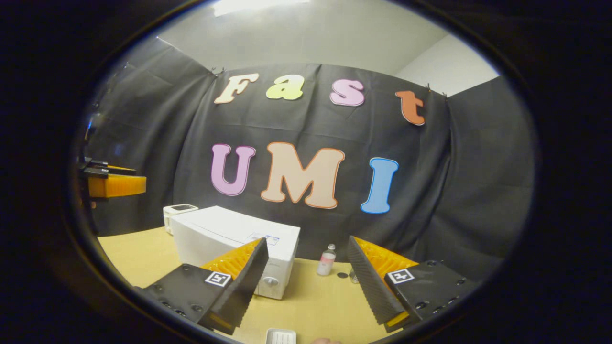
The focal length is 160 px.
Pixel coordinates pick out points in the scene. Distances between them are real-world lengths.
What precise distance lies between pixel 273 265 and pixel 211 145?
2.621 ft

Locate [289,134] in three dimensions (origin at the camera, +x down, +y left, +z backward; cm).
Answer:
(-23.1, 8.1, -73.4)

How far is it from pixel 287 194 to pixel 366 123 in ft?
1.874

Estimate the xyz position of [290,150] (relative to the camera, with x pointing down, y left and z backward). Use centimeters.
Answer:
(-13.6, 7.7, -73.2)

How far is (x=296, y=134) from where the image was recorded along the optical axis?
732 mm

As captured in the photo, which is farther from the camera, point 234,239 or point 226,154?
point 226,154

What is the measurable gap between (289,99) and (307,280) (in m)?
1.011

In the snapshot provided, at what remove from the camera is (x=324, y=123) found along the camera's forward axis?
72.7 centimetres

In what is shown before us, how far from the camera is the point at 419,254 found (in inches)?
23.41

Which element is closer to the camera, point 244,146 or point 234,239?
point 234,239

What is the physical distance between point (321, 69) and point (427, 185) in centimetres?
97.8

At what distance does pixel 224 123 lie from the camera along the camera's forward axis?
765 mm

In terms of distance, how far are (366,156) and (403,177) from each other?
9.39 inches

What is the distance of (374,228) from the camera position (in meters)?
0.680

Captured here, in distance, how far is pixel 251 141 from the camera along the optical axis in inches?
29.37

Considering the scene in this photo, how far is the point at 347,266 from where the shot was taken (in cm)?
65.5

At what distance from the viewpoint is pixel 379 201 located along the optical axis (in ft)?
2.231

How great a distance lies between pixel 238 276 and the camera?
0.072m

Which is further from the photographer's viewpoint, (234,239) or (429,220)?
(429,220)

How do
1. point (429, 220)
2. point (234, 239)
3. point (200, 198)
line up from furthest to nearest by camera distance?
point (200, 198) > point (429, 220) > point (234, 239)

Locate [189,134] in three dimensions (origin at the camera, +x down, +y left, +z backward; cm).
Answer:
(-31.7, 79.8, -78.5)

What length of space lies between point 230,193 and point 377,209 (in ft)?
2.471

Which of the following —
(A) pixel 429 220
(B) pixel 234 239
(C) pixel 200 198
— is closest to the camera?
(B) pixel 234 239
